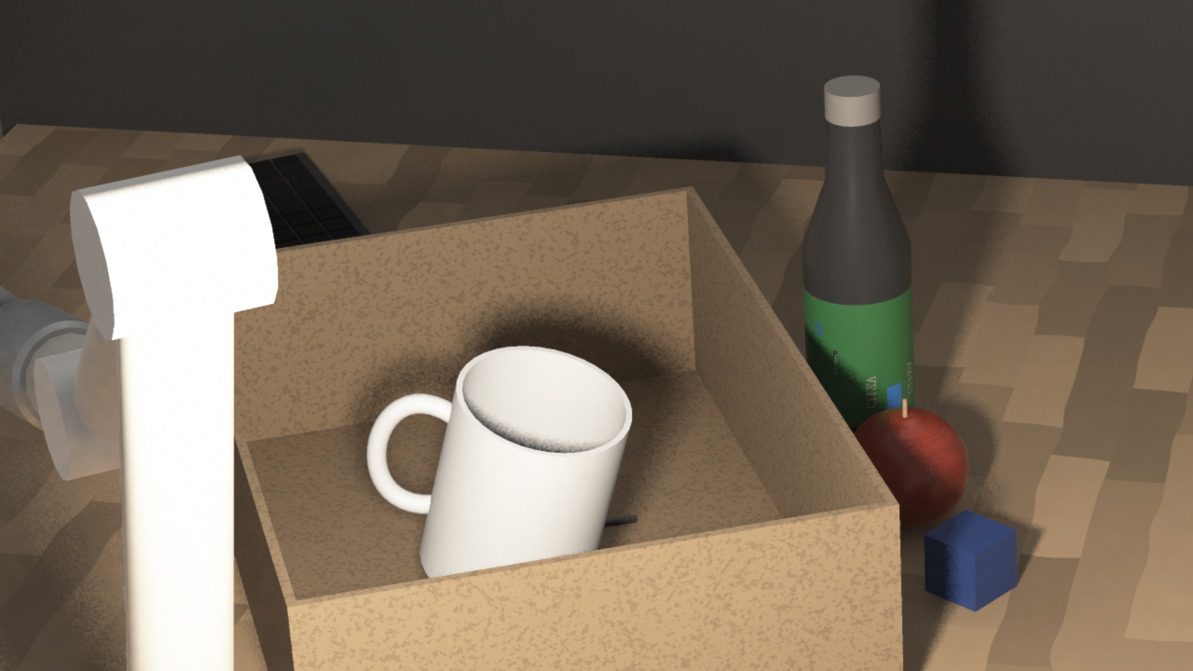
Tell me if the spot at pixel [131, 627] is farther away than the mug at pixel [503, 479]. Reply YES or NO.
NO
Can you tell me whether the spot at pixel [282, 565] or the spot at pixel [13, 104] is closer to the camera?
spot at pixel [282, 565]
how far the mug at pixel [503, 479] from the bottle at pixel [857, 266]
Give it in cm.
29
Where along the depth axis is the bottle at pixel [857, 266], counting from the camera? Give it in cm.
193
